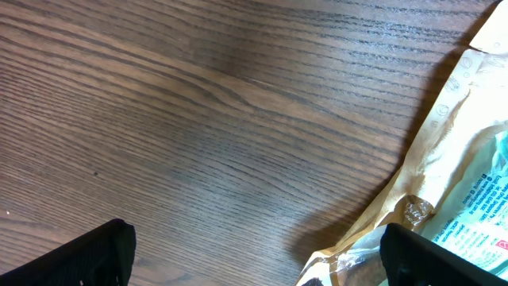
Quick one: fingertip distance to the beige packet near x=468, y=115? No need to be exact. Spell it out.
twelve centimetres
